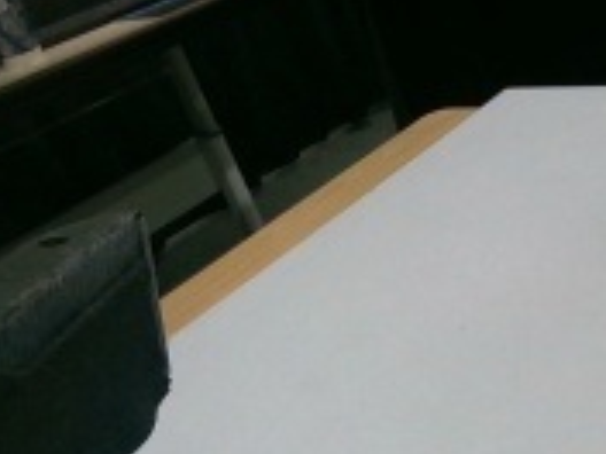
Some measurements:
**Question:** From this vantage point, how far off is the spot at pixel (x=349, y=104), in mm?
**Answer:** 2765 millimeters.

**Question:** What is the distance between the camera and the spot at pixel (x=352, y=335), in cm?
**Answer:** The spot at pixel (x=352, y=335) sits about 42.7 centimeters away.

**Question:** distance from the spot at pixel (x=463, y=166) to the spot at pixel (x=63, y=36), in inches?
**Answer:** Roughly 43.2 inches in a straight line.

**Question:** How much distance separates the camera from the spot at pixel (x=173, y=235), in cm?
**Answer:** Roughly 245.3 centimeters.

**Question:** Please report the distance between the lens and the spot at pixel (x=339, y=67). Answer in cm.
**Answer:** 271.2 centimeters or so.

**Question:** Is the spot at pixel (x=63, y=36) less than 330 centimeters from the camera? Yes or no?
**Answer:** yes

